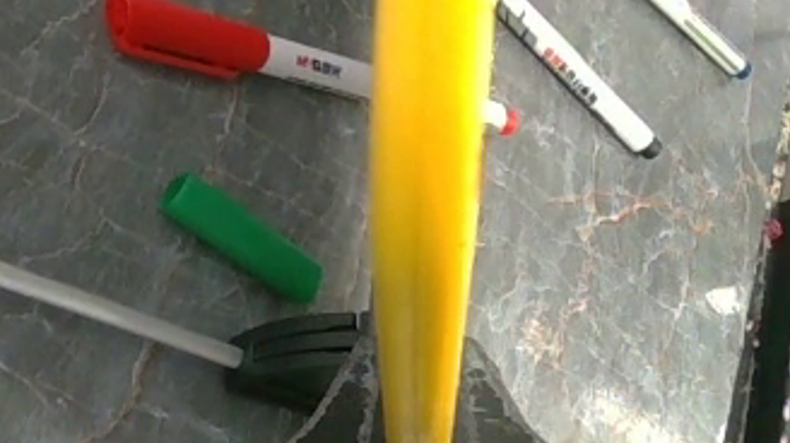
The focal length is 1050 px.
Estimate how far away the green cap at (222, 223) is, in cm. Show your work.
Real size ≈ 4.4 cm
Edge pixels: (168, 185), (316, 289)
Apparent size = sqrt((316 - 168)^2 + (289 - 185)^2) = 181 px
Distance = focal length * real size / apparent size = 1050 * 4.4 / 181 = 25.5 cm
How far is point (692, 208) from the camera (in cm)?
42.6
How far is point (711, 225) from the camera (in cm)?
43.3
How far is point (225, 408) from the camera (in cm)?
23.4
